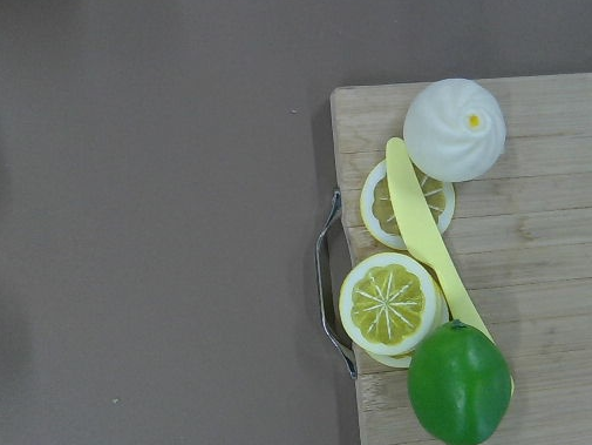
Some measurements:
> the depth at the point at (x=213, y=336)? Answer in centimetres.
It's roughly 33.7cm from the lens.
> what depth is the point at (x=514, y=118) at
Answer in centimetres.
Close to 34.3cm.
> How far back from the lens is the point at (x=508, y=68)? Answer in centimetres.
Close to 35.7cm.
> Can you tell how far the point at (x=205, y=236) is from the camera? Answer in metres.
I'd estimate 0.339m.
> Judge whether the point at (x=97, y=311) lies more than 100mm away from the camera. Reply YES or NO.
YES
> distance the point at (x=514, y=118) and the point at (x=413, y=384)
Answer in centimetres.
I'd say 17.8cm.
